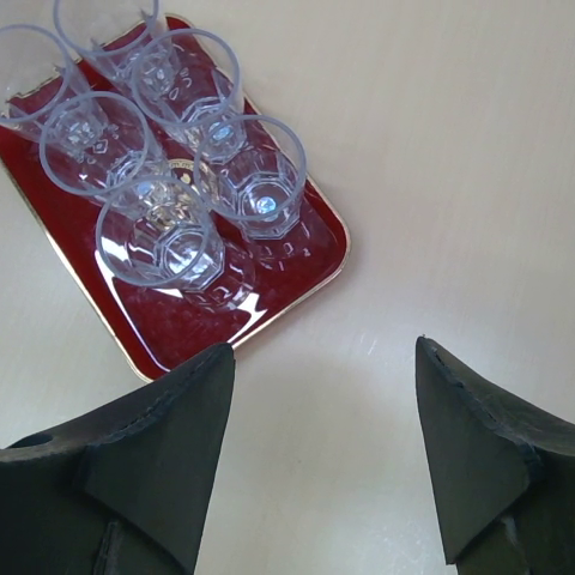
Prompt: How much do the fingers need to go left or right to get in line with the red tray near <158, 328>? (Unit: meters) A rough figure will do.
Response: left 0.12 m

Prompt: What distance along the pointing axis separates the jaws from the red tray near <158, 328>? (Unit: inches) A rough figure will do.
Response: around 4 in

